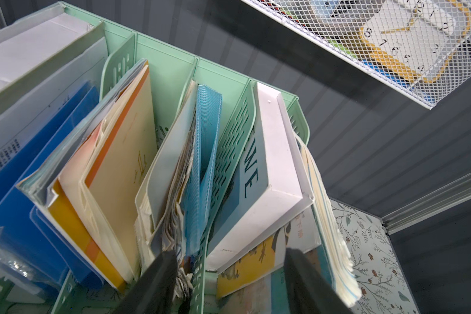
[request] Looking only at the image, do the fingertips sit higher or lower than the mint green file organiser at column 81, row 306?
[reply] higher
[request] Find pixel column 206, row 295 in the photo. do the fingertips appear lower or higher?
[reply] higher
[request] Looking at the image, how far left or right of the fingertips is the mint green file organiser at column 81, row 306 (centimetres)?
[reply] left 20.1
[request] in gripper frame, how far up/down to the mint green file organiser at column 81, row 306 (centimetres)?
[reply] down 22.2
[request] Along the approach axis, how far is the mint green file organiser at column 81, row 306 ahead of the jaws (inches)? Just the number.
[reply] 3.6
